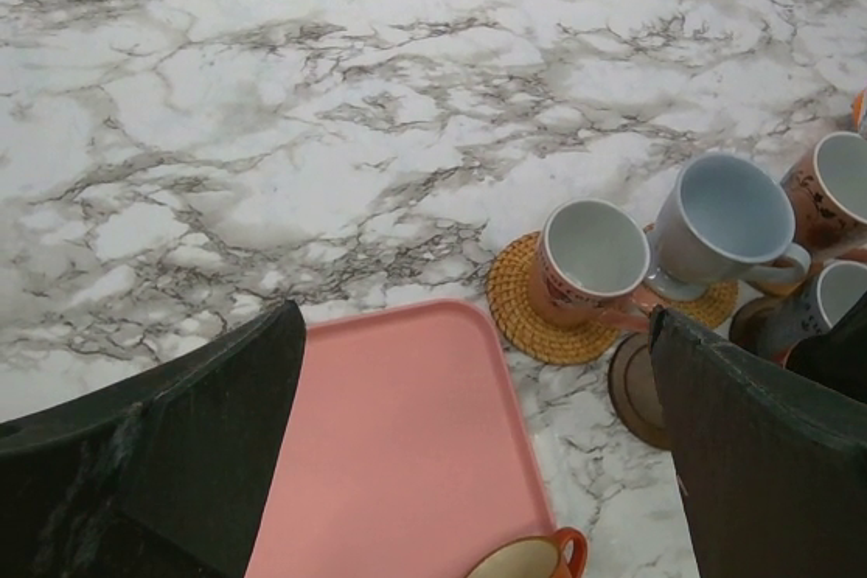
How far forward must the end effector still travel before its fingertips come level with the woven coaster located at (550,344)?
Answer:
roughly 14.6cm
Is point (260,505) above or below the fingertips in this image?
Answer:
below
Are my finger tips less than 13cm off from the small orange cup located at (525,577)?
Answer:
no
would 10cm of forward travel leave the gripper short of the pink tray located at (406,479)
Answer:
no
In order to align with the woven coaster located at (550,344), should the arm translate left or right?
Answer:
right
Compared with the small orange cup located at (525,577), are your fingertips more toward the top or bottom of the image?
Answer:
top
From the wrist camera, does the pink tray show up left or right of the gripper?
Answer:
left
